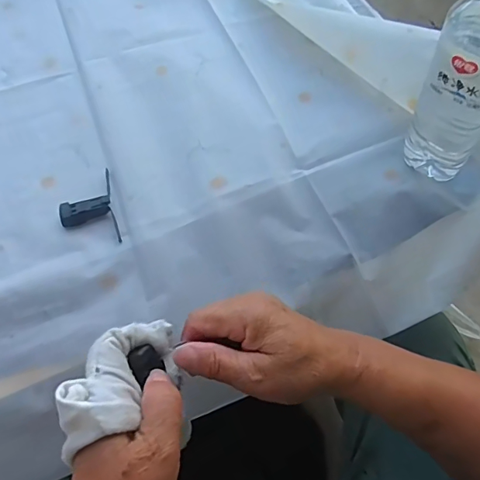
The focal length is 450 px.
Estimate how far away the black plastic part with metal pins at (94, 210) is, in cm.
42.9
